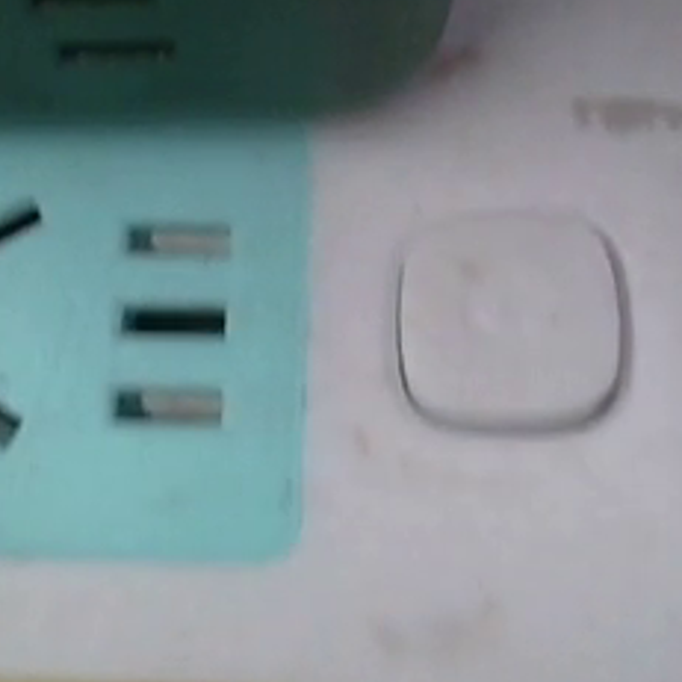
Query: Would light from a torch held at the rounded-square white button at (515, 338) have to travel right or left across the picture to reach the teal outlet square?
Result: left
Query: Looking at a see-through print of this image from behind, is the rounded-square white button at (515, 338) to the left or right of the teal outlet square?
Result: left
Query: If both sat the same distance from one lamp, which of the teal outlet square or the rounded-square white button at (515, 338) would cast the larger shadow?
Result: the teal outlet square
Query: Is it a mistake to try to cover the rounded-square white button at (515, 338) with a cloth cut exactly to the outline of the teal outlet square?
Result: no
